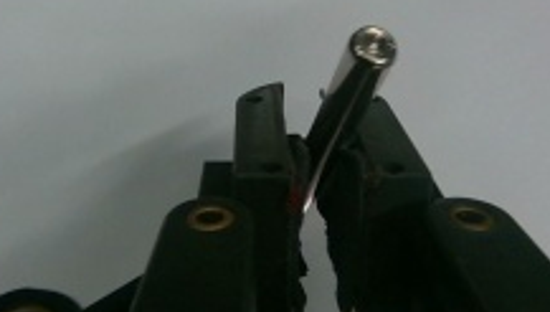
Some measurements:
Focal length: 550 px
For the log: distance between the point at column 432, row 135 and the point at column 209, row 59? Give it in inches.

approx 2.4 in

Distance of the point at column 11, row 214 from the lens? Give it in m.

That's 0.119 m.

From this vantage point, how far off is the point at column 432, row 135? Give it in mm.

It's roughly 146 mm from the lens.

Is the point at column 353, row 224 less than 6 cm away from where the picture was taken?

nope

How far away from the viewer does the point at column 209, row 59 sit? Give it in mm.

It's roughly 144 mm from the lens.

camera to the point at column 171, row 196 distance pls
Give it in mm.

Close to 127 mm.

